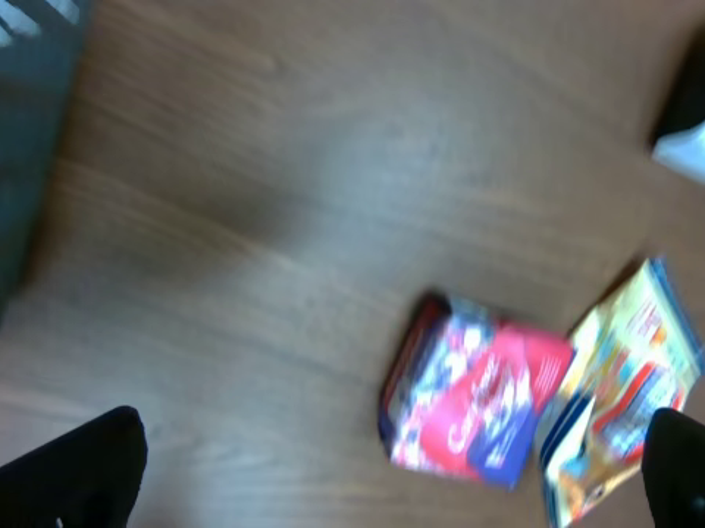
camera-to-point at (x=107, y=462) distance	3.5 inches
direct distance the point at (x=107, y=462)–the point at (x=373, y=363)	12.4 inches
depth excess of the point at (x=516, y=56) over the point at (x=110, y=27)	1.9 inches
